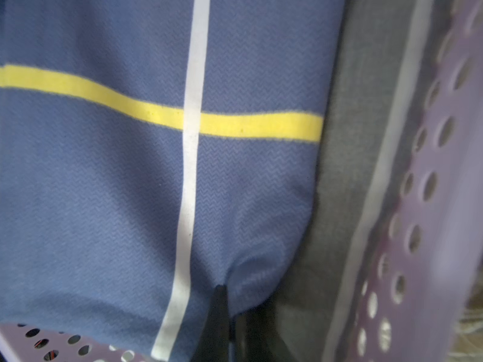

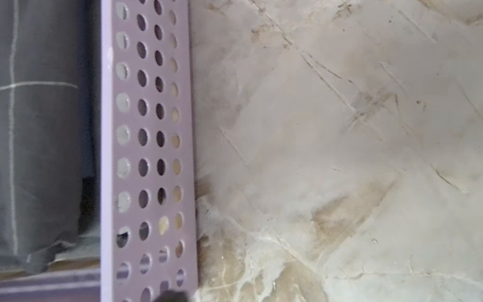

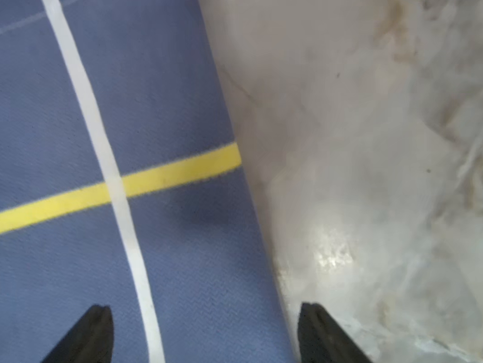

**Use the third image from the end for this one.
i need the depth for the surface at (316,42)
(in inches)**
2.8 inches

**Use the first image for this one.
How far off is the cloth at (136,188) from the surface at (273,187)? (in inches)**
2.3 inches

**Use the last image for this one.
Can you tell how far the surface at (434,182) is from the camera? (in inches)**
5.3 inches

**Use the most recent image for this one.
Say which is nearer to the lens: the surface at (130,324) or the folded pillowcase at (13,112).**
the folded pillowcase at (13,112)

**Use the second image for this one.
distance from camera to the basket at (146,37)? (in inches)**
8.1 inches

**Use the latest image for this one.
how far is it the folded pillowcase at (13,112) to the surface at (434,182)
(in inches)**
7.1 inches

